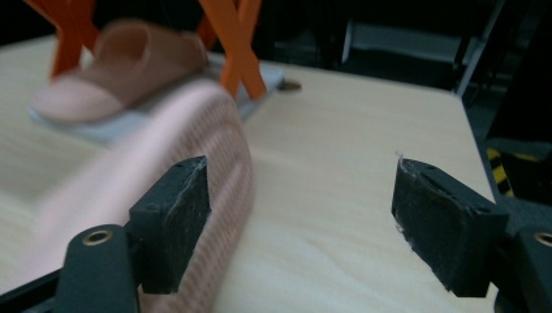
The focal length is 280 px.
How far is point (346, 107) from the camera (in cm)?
38.1
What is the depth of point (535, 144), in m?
1.428
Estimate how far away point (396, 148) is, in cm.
30.9
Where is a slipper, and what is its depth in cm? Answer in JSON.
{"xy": [149, 55], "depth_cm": 35.0}
